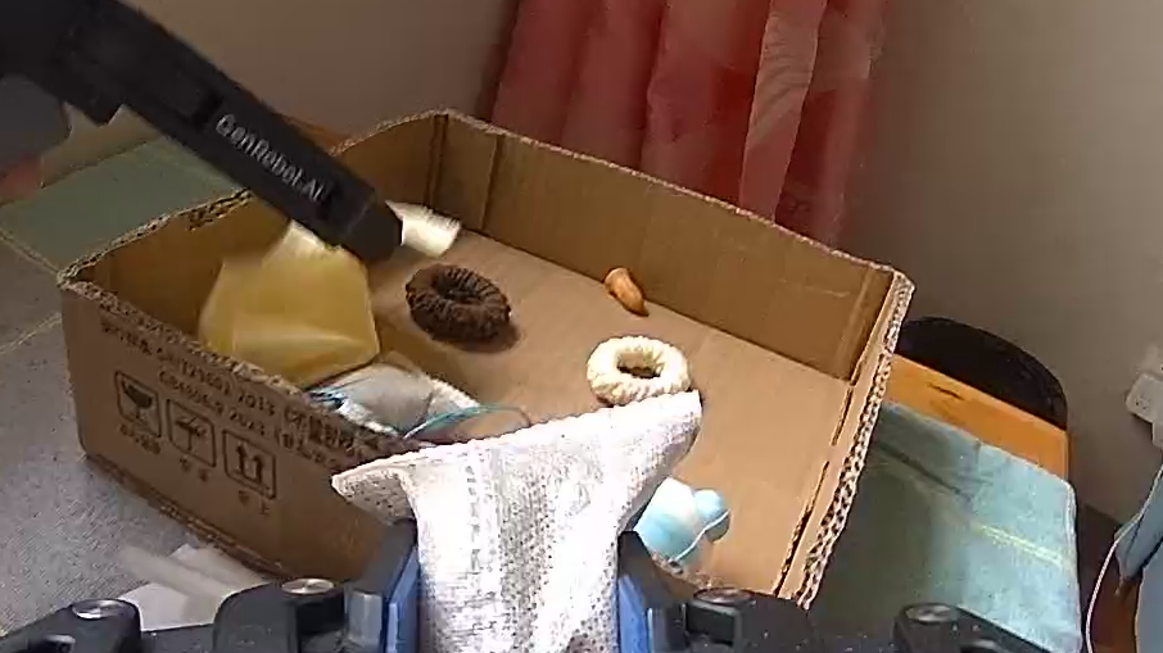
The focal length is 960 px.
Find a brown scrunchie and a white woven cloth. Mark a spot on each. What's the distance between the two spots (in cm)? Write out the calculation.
Brown scrunchie: at (453, 302), depth ~ 40.9 cm
White woven cloth: at (538, 481), depth ~ 14.2 cm
Difference across the image ~ 4.6 cm
Depth difference = 40.9 - 14.2 = 26.7 cm
Straight-line distance = sqrt(difference across the image**2 + depth difference**2) = sqrt(4.6**2 + 26.7**2) = 27.1 cm
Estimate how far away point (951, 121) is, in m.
1.12
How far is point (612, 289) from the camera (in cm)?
46.6
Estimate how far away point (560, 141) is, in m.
0.93
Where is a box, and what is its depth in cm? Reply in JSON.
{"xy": [788, 331], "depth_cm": 44.9}
